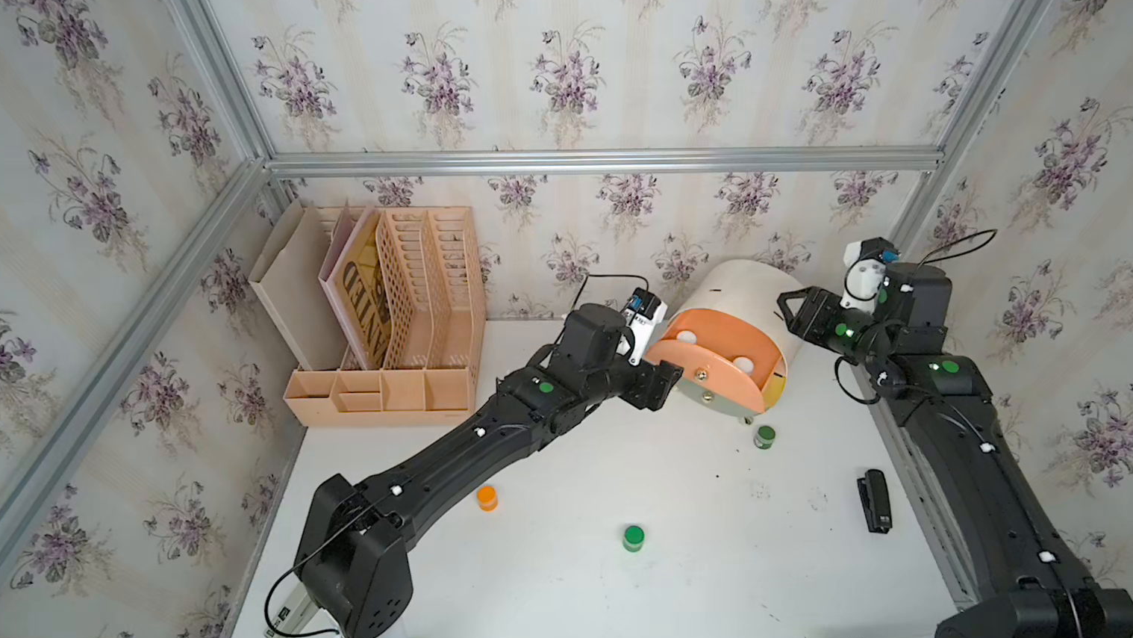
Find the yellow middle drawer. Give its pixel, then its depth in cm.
(776, 386), 91.7 cm
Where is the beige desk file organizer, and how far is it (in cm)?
(413, 307), 121.7 cm
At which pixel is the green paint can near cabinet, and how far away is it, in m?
(763, 440), 1.001 m
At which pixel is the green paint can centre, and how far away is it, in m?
(634, 535), 0.876 m
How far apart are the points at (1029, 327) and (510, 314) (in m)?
0.951
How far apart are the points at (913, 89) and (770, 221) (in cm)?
30.7
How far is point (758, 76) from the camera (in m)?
0.899
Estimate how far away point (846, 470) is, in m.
0.979
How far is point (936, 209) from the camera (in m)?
1.022
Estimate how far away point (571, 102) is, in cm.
92.5
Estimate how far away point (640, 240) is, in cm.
112.6
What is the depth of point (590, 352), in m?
0.604
